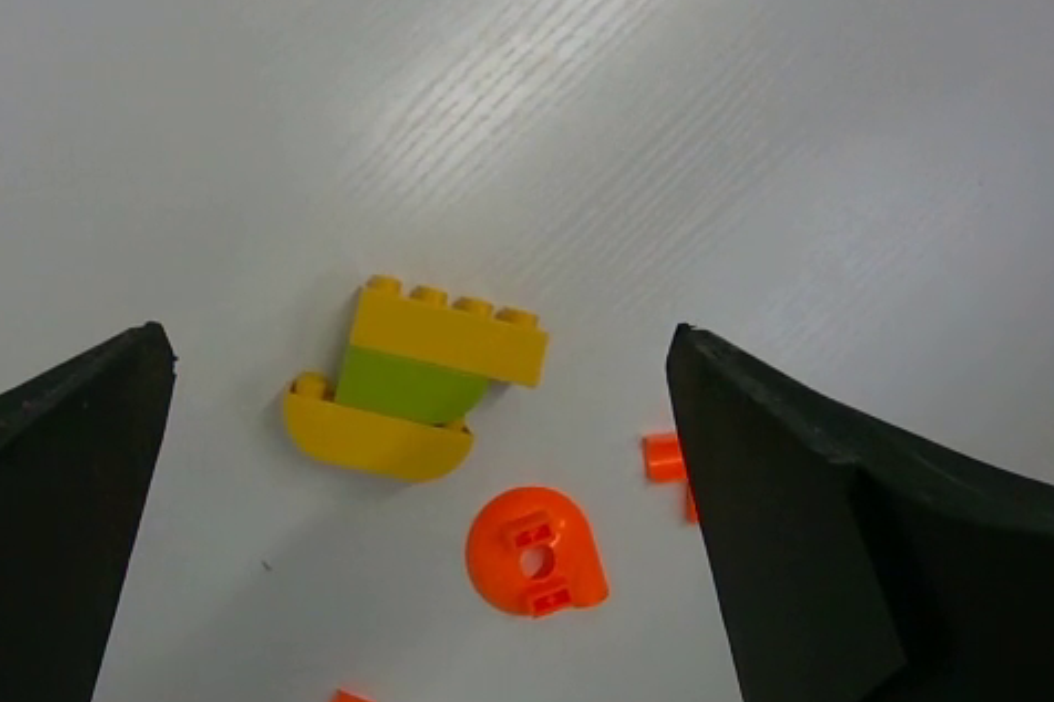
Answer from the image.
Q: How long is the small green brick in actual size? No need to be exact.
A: It measures roughly 0.04 m.
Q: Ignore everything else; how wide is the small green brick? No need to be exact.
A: It measures about 0.02 m.
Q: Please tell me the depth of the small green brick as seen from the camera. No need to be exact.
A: Close to 0.28 m.
